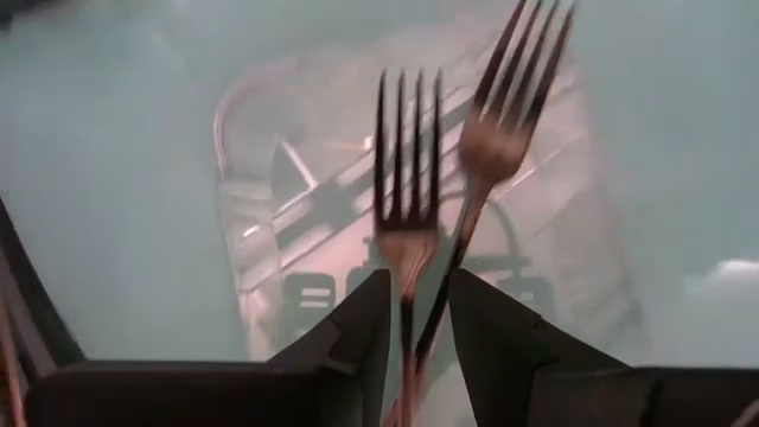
In the wrist camera image, the vertical offset of the dark fork near (x=407, y=229) from the gripper's pointing line is 0.3 centimetres up.
